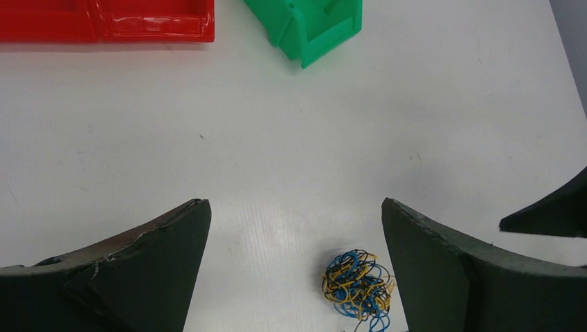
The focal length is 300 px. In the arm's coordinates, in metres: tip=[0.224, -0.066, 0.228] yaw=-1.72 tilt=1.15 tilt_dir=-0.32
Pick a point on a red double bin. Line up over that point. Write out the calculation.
Red double bin: pixel (37, 21)
Where the gripper would land: (231, 226)
Offset right in the image ≈ -0.198 m
Offset up in the image ≈ 0.184 m
Image right, in the arm's axes = (cos(yaw), sin(yaw)) = (cos(-1.72), sin(-1.72)) = (-0.149, -0.989)
Image up, in the arm's axes = (-sin(yaw), cos(yaw)) = (0.989, -0.149)
Move = offset right × image right + offset up × image up = -0.198 × (-0.149, -0.989) + 0.184 × (0.989, -0.149) = (0.211, 0.168) m
New position = tip + move = (0.224, -0.066) + (0.211, 0.168) = (0.435, 0.102) m
Distance to move = √(0.211² + 0.168²) = 0.270 m
Lined up before the move (within 0.02 m)? 0.270 ≥ 0.02, so no
